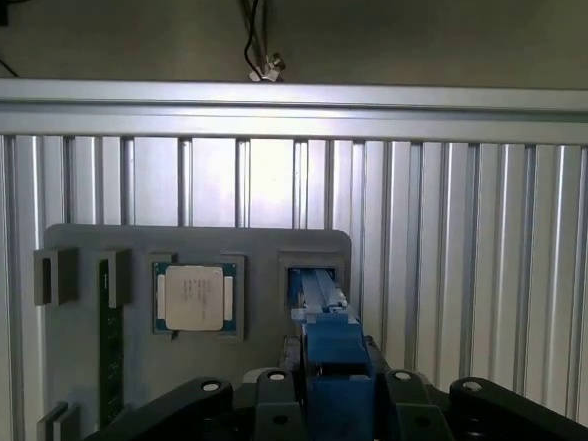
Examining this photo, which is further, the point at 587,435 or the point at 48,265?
the point at 48,265

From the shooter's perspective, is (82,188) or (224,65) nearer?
(82,188)

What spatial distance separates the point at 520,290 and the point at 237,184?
21.2 cm

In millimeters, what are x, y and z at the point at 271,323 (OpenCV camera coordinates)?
(-15, 70, 265)

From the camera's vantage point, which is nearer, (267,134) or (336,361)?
(336,361)

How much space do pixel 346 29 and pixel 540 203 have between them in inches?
37.68

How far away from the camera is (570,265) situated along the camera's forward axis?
0.897 feet

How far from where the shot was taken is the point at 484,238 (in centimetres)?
27.2

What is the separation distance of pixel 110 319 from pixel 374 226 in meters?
0.185

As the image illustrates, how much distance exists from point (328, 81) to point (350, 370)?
3.480 feet

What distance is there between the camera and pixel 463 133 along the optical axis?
0.883ft

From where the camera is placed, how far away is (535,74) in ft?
3.593

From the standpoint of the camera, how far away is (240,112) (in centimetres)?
26.8

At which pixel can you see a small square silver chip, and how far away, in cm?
(194, 296), 25.0 cm

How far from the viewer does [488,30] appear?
1.089 m

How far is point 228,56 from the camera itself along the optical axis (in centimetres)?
108.4

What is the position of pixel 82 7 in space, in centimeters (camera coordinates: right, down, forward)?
(-57.5, -57.9, 107.6)

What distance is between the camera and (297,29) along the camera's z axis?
1079 millimetres
